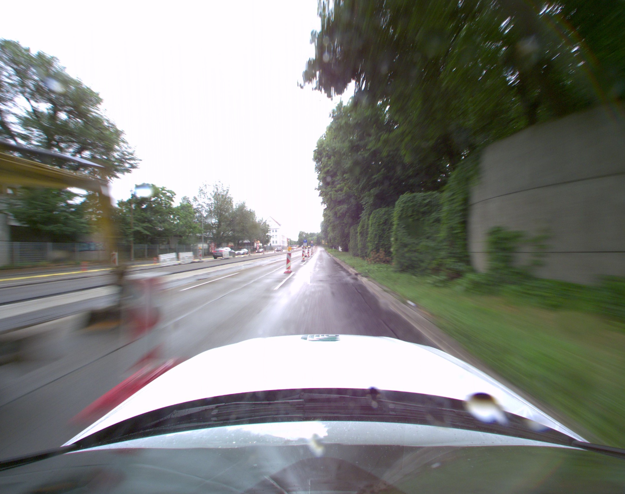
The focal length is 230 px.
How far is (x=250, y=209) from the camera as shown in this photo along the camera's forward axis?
6719cm

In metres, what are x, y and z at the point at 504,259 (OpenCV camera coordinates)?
(4.94, 0.37, 6.17)

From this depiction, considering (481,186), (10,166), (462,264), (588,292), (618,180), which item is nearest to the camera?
(10,166)

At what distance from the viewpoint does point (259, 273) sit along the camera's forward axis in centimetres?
1421

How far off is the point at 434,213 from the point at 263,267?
39.7 ft

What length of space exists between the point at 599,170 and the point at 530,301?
9.78ft

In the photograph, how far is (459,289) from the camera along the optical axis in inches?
248

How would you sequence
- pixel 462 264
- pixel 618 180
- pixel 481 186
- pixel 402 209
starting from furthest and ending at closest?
pixel 402 209, pixel 462 264, pixel 481 186, pixel 618 180

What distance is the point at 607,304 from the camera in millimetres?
3899

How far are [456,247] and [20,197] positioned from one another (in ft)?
32.9

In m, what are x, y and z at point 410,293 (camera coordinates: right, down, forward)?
(2.40, 1.22, 6.03)

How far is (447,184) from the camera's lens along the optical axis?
857cm

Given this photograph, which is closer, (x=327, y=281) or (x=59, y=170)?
(x=59, y=170)

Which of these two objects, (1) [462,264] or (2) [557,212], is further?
(1) [462,264]

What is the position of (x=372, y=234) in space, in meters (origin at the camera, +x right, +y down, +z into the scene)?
(4.36, -0.86, 18.21)

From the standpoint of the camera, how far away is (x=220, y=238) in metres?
64.6

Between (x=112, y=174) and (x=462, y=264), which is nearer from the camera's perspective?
(x=112, y=174)

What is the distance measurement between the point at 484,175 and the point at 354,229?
22.5m

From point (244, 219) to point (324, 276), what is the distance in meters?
57.0

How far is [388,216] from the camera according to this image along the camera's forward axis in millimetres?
17734

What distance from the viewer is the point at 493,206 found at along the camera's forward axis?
21.3 feet

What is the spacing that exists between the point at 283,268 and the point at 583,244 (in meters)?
15.3

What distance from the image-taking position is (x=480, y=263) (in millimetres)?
7068
